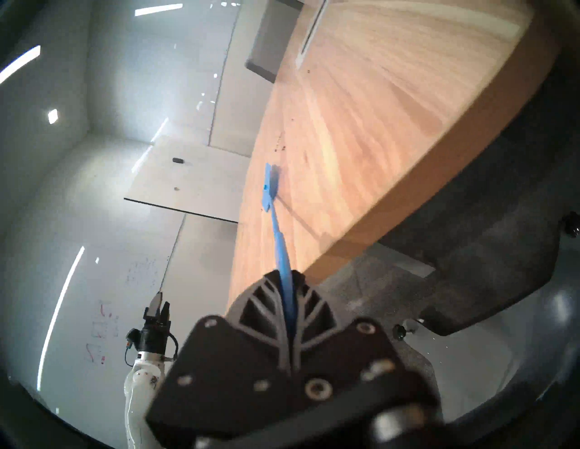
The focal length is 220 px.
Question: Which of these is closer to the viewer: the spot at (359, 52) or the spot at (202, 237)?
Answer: The spot at (359, 52), I think.

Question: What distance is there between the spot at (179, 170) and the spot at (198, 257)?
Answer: 3.6 feet

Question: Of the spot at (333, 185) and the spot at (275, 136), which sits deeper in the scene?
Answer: The spot at (275, 136), by depth.

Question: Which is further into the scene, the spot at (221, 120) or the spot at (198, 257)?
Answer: The spot at (221, 120) is the more distant one.

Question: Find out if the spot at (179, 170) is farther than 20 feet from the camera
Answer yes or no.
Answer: no

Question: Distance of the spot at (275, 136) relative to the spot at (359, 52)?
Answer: It's about 1.3 feet.

